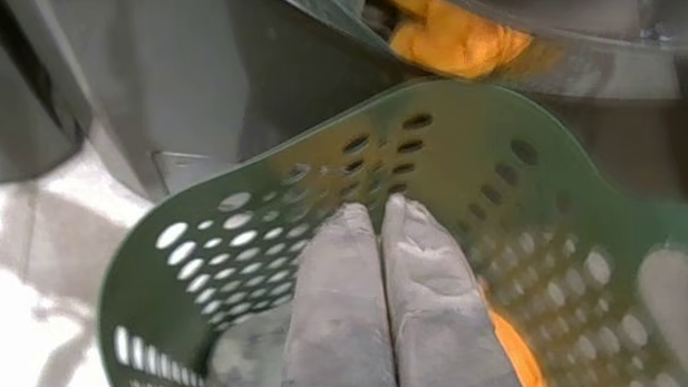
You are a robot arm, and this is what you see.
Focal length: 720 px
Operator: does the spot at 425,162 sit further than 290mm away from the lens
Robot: Yes
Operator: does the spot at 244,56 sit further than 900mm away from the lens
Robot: No
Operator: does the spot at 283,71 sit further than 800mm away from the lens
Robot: No
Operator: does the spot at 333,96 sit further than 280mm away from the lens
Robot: Yes
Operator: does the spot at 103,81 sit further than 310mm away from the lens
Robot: Yes
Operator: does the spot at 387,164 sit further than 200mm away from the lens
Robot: Yes
